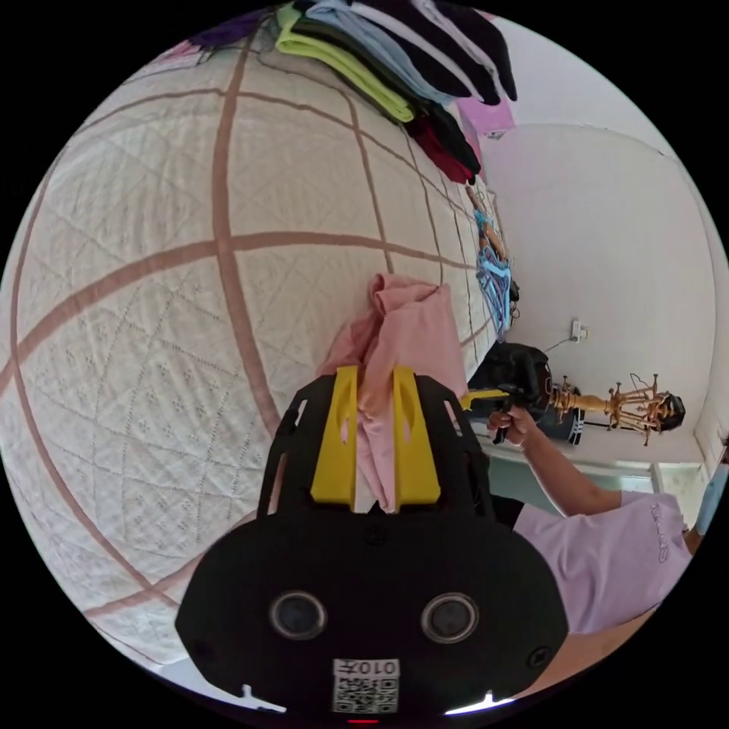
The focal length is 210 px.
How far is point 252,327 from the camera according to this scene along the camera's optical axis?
0.137 meters

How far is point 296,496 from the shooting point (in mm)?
61

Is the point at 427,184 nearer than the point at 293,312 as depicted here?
No

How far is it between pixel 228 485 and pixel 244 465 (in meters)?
0.022

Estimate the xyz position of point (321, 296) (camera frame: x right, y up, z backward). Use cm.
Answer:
(-3.9, 6.6, -17.7)

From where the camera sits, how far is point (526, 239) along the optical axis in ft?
3.640

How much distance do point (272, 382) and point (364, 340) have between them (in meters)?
0.096

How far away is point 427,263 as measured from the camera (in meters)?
0.329

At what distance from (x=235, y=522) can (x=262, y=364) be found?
0.437 ft

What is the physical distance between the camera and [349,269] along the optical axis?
0.648 ft

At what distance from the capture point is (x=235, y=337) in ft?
0.422

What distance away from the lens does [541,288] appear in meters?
1.186

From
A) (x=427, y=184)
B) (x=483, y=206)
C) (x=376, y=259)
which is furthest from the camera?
(x=483, y=206)

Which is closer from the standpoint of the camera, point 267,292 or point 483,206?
point 267,292

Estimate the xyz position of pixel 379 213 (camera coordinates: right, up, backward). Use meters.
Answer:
(0.016, 0.204, -0.229)

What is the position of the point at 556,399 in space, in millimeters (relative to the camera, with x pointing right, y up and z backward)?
(1042, -144, -895)

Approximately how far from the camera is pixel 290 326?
0.158m

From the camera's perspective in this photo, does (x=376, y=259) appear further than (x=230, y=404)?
Yes

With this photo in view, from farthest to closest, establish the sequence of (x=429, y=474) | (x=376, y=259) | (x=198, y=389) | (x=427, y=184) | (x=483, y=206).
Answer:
(x=483, y=206) → (x=427, y=184) → (x=376, y=259) → (x=198, y=389) → (x=429, y=474)

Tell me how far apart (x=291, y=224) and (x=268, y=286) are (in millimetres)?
62

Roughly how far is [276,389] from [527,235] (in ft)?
6.064

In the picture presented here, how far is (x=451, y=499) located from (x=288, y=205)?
0.734 feet

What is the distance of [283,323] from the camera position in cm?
15.4
